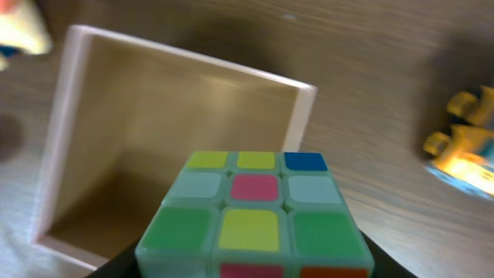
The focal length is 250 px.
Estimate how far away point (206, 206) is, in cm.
7.6
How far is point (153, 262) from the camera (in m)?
0.062
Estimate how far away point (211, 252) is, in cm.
6.1
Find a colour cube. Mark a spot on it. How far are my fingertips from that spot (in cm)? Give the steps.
Where the fingertips would meet: at (244, 230), depth ~ 9.5 cm
Colour cube: at (252, 220), depth ~ 7.1 cm
Forward = object depth - fingertip depth = 7.1 - 9.5 = -2.4 cm
Right of the fingertips ~ 0.2 cm
Down from the fingertips ~ -1.2 cm
Total distance = sqrt(forward**2 + right**2 + down**2) = sqrt((-2.4)**2 + 0.2**2 + (-1.2)**2) = 2.7 cm
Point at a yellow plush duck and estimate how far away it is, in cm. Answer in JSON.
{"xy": [25, 37], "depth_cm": 28.6}
